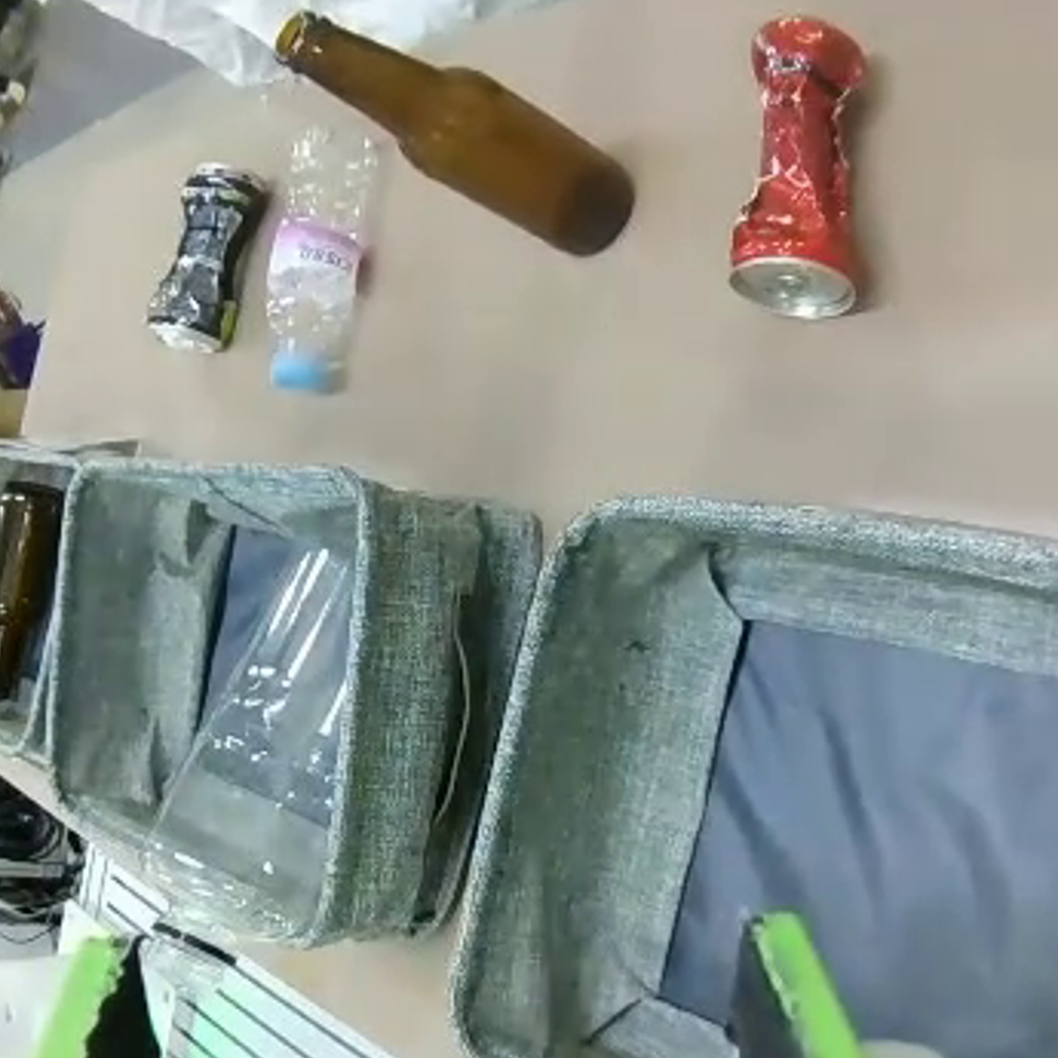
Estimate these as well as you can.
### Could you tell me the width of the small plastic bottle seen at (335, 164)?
~53 mm

